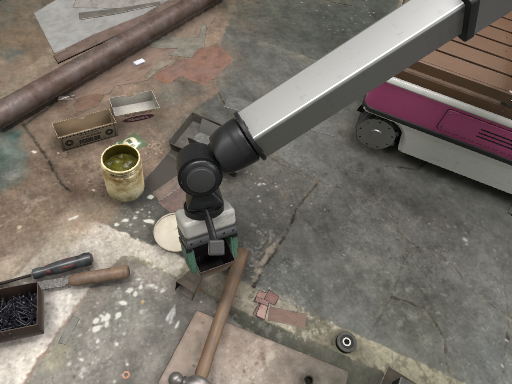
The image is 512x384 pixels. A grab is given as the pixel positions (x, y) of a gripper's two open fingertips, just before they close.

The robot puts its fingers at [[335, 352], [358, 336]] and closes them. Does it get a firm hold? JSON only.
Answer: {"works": true}

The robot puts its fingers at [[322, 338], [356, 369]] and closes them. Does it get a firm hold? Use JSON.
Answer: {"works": false, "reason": "slips"}

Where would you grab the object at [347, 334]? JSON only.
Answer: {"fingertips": [[334, 329], [357, 355]]}

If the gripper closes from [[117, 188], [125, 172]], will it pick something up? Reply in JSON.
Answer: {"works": true}

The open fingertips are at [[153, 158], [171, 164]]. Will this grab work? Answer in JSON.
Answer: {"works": false, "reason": "misses"}

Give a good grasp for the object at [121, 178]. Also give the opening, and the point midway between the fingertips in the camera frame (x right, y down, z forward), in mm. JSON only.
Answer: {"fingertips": [[131, 165], [150, 172]], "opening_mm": 45, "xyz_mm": [-259, -52, 958]}

